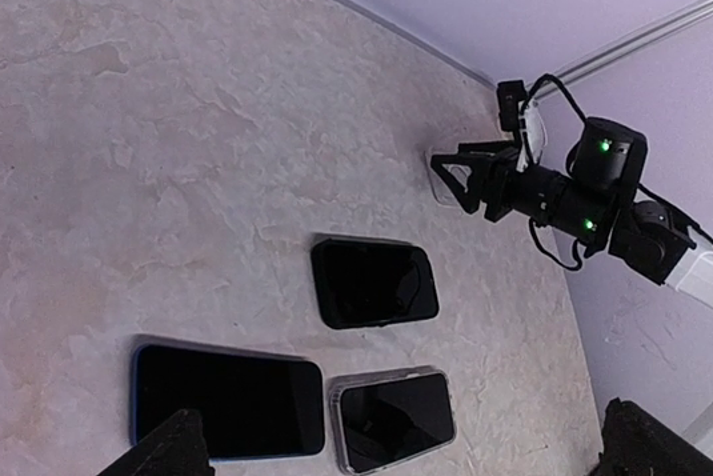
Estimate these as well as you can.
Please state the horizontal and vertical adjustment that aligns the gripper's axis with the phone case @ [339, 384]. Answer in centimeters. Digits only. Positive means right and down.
-4.8, 19.8

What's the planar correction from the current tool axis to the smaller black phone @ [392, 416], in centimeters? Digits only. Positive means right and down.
-0.5, 23.9

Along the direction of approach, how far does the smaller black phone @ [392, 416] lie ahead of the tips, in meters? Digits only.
0.194

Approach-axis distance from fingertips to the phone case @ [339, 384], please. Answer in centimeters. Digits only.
19.5

